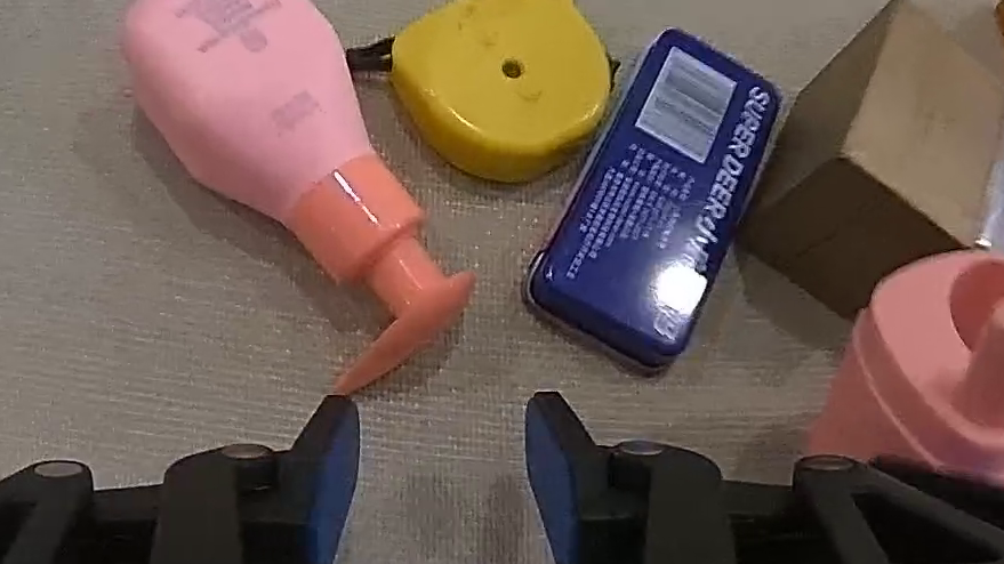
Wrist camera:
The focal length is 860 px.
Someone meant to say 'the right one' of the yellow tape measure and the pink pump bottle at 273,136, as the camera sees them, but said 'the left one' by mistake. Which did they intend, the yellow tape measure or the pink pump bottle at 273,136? The yellow tape measure.
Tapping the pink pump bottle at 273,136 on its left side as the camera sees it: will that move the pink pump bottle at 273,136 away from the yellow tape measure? No.
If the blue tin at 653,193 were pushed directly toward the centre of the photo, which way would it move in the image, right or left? Left.
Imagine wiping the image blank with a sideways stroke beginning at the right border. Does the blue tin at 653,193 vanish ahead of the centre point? Yes.
